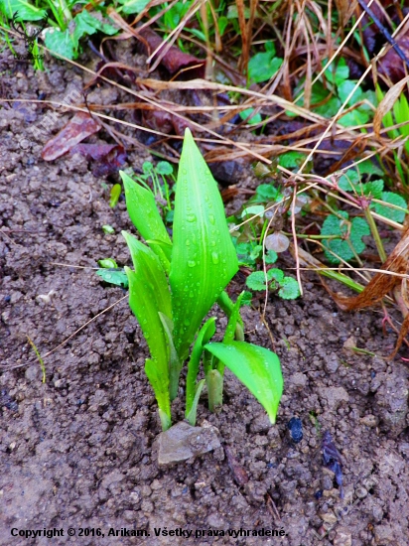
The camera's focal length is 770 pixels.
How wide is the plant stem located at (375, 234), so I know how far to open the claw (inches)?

About 0.2 inches.

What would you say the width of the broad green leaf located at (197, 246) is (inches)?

About 1.4 inches.

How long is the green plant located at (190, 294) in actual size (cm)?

About 16.6 centimeters.

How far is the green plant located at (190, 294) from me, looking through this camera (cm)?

About 46.4 centimeters.

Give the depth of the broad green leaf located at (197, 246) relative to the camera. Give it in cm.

About 44.7 centimeters.

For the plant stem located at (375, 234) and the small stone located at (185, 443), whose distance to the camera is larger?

The plant stem.

